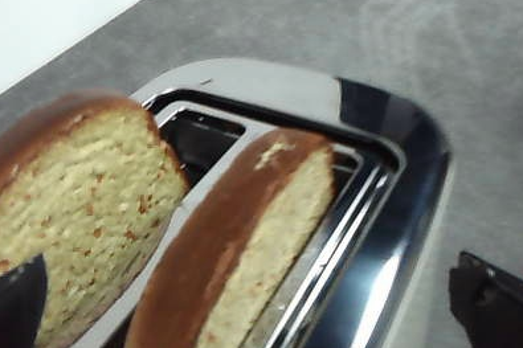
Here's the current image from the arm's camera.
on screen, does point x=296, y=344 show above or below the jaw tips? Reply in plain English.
In the picture, point x=296, y=344 is below the jaw tips.
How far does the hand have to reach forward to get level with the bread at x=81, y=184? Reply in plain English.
Along the tool axis, the bread at x=81, y=184 sits beyond the tool tip by 7.8 cm.
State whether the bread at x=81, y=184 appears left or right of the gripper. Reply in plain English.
To grasp the bread at x=81, y=184, the jaws have to slide left.
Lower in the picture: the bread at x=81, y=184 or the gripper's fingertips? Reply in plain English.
The gripper's fingertips are lower in the picture.
